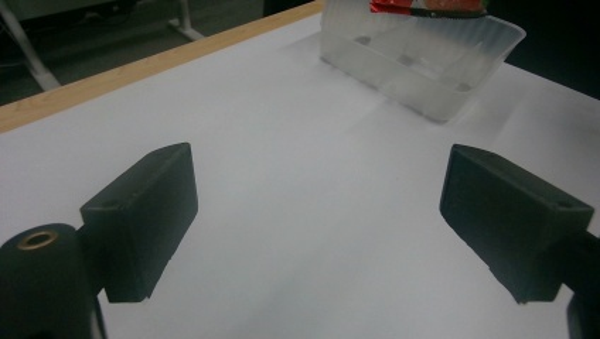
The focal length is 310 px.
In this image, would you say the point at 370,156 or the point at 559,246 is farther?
the point at 370,156

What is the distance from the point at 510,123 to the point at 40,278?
0.487 m

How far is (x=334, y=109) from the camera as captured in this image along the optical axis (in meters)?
0.388

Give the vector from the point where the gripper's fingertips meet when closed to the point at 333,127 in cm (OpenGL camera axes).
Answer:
(3.4, 4.5, -25.6)

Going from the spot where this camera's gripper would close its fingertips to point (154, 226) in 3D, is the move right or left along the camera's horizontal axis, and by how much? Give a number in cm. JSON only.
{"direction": "left", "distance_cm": 4.0}

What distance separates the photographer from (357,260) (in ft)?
0.834

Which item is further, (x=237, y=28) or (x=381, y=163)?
(x=237, y=28)

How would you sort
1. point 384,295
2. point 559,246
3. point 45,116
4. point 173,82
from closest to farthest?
point 559,246
point 384,295
point 45,116
point 173,82

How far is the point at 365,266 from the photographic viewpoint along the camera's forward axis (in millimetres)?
252

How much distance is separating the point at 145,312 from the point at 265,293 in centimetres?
8.3

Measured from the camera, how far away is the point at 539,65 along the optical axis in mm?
556

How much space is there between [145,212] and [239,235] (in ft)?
0.638

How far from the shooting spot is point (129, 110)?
1.137 feet

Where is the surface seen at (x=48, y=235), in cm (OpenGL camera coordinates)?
(-5.0, -1.3, -6.1)

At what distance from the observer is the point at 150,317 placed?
20.9 centimetres

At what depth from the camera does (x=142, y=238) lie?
0.068 meters

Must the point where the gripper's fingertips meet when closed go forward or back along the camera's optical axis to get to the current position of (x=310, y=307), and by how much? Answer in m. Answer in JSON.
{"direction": "forward", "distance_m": 0.118}

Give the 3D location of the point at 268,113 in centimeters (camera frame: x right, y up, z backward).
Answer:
(-3.8, 6.7, -36.9)

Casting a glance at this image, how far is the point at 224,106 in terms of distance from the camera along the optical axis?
1.208 ft

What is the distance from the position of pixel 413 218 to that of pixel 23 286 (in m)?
0.284

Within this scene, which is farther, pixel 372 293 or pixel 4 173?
pixel 4 173

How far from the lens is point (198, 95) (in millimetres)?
378

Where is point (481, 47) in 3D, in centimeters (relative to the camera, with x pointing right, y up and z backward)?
(25.2, 17.1, -42.3)

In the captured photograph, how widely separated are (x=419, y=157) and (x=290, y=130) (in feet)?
0.487

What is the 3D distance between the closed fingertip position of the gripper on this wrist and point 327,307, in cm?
16.0

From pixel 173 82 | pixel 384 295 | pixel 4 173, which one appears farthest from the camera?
pixel 173 82

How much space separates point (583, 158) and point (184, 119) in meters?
0.480
